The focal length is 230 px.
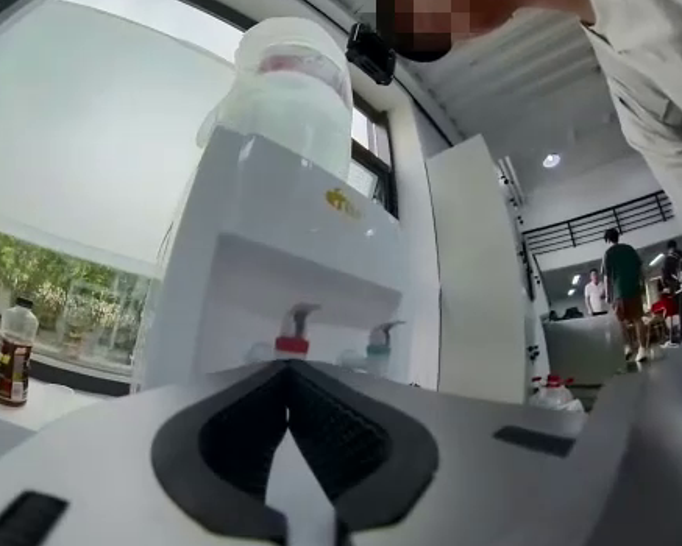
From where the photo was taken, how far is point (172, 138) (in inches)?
27.46

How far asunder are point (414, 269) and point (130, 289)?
4.620 ft

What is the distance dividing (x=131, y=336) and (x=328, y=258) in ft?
2.599

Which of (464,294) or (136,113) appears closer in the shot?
(136,113)

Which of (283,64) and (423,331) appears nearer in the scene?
(283,64)

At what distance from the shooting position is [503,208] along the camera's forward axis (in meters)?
1.118

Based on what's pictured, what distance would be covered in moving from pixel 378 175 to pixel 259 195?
5.490 feet

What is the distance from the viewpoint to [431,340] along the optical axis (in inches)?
49.31

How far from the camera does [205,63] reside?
80.5 cm

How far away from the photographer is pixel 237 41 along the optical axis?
0.974 metres

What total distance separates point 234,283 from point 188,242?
0.052 meters

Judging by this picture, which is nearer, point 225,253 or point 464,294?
point 225,253

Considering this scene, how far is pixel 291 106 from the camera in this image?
28.5 cm

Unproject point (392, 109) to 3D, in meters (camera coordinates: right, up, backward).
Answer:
(0.513, 1.416, -1.825)

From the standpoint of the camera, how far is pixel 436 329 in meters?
1.250

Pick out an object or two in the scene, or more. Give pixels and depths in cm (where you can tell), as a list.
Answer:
- dispenser (256, 237): 16.5 cm
- brown bottle (16, 351)

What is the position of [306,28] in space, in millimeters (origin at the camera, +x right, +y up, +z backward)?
(-44, 512, -344)

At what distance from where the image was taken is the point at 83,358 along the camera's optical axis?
1.482ft
